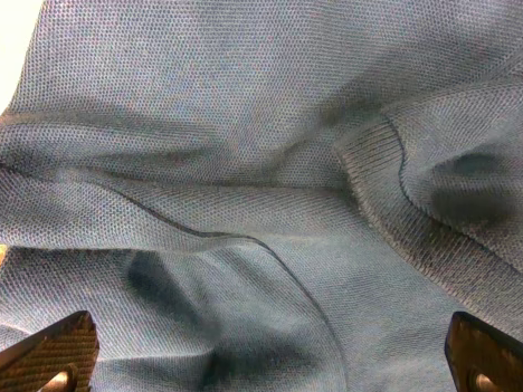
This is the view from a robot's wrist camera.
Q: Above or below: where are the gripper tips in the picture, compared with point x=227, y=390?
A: above
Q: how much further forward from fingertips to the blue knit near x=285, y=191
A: approximately 5.3 cm
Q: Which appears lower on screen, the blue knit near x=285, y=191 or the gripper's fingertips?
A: the gripper's fingertips
